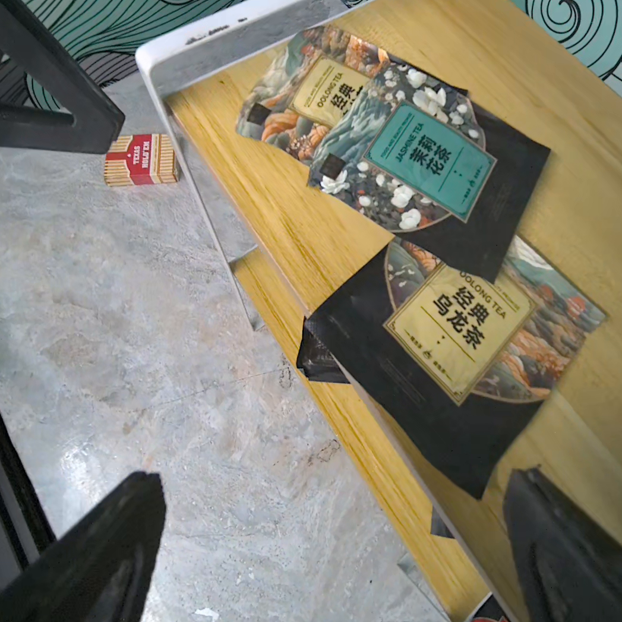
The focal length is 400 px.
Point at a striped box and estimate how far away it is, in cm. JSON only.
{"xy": [140, 155], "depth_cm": 53.9}
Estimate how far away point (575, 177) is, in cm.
18.5
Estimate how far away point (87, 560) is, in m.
0.074
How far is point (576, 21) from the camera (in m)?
0.466
